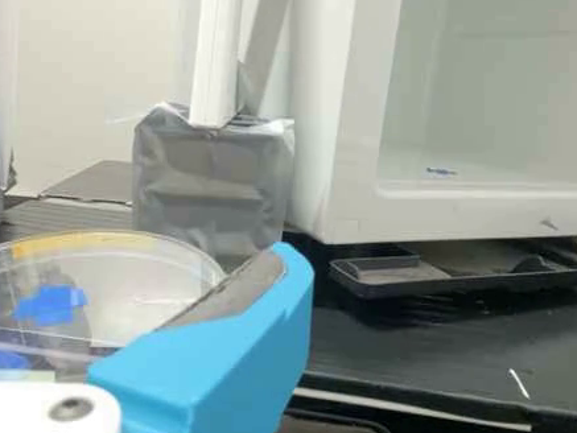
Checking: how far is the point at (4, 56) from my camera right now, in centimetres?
35.1 cm
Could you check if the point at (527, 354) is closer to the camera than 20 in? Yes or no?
Yes
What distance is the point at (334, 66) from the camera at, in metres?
0.352 m
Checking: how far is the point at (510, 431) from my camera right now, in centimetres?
29.0 cm
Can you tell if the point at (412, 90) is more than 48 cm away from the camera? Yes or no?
Yes
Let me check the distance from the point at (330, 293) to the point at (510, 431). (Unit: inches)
5.6 in
